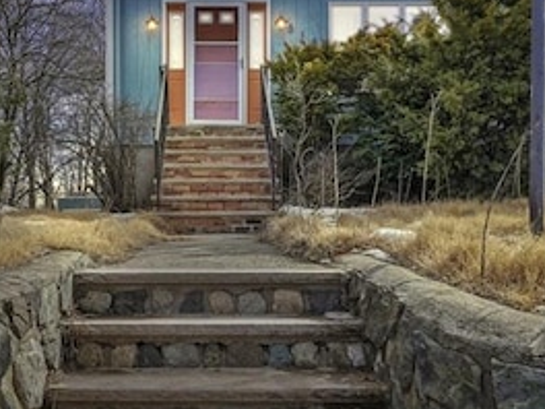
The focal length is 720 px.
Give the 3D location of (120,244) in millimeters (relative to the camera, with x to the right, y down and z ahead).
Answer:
(-1034, 270, 4862)

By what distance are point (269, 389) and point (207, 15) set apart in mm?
10594

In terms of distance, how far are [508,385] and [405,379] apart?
66 cm

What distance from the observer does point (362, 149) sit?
862 centimetres

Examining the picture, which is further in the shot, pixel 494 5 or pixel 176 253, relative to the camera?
pixel 494 5

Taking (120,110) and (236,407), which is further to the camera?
(120,110)

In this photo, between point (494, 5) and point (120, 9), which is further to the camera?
point (120, 9)

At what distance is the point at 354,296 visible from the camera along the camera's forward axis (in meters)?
3.54

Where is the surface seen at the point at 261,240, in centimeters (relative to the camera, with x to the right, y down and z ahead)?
(-11, 29, 604)

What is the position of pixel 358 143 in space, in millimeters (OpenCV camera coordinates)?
(1025, -753, 8927)

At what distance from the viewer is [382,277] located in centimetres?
323

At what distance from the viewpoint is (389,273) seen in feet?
10.8

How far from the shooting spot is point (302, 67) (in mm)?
10566

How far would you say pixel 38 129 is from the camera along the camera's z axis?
17.1 m

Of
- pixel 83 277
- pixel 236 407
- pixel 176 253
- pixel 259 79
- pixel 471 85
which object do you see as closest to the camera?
pixel 236 407

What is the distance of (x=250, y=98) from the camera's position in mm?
12599

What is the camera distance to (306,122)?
9.98 metres

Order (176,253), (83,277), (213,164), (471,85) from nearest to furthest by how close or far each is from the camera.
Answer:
(83,277) → (176,253) → (471,85) → (213,164)

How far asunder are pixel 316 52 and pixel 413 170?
146 inches

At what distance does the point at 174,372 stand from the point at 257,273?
70 centimetres

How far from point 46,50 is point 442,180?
520 inches

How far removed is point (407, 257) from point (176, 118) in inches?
370

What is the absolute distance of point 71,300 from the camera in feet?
11.6
